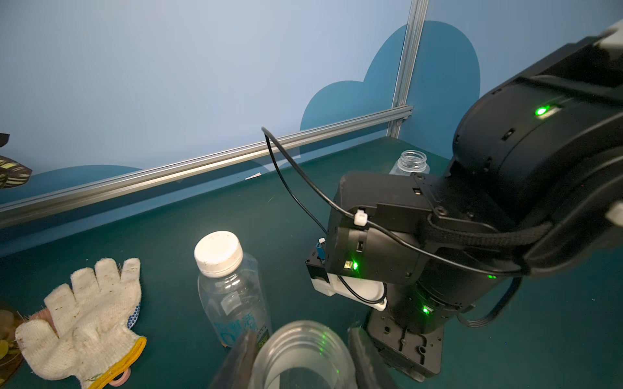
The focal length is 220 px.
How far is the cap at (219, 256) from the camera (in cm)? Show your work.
Real size ~ 3.6 cm
Edge pixels: (210, 233), (227, 275)
Size in pixels = sqrt((227 - 210)**2 + (275 - 233)**2) = 45 px
Depth = focal length * real size / size in pixels = 220 * 3.6 / 45 = 17.6 cm
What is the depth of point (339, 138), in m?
0.70
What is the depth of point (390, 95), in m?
0.74
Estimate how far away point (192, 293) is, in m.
0.33
